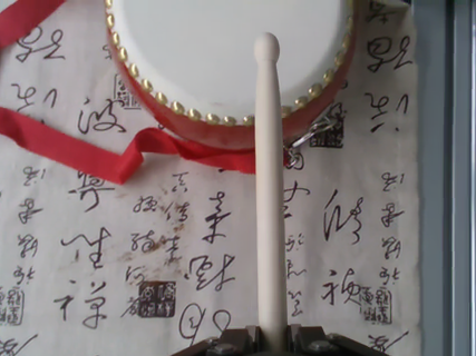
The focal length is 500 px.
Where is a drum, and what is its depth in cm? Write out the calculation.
Pixel: (181, 42)
Opposite edges: (120, 74), (346, 74)
Apparent size = 346 − 120 = 226 px
Physical size ≈ 15.6 cm
Depth = focal length × physical size / apparent size = 500 × 15.6 / 226 = 34.5 cm
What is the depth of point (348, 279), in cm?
43.1
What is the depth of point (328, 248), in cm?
43.2
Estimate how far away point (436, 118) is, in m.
0.451
